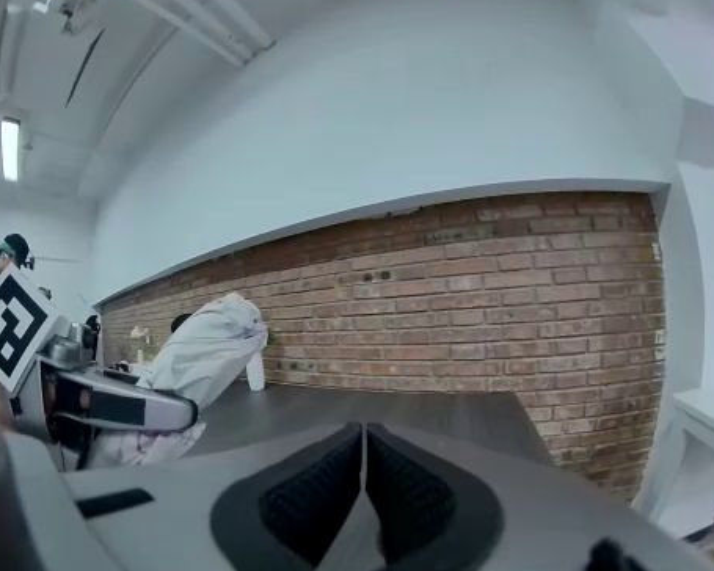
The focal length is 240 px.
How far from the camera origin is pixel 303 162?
3.101ft

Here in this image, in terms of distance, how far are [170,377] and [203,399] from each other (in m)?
0.031

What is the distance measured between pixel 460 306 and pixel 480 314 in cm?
7.6

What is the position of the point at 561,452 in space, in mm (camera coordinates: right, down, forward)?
(755, 599, 574)

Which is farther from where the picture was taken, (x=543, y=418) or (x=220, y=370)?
(x=543, y=418)

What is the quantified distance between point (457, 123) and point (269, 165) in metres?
0.816

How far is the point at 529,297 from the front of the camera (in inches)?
27.41

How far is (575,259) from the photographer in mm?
641

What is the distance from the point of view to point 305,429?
0.594 metres

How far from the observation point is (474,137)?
68.1cm

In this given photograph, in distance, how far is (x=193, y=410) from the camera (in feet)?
0.480

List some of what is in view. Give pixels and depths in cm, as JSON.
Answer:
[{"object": "umbrella", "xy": [211, 339], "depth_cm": 17.2}]

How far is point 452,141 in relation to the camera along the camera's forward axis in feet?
2.327

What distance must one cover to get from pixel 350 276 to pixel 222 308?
2.572 ft

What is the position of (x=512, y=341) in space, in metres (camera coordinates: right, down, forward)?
(0.532, 0.183, 0.706)

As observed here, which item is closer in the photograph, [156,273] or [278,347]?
[278,347]

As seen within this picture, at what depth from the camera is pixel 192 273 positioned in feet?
4.725

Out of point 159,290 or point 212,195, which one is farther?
point 159,290
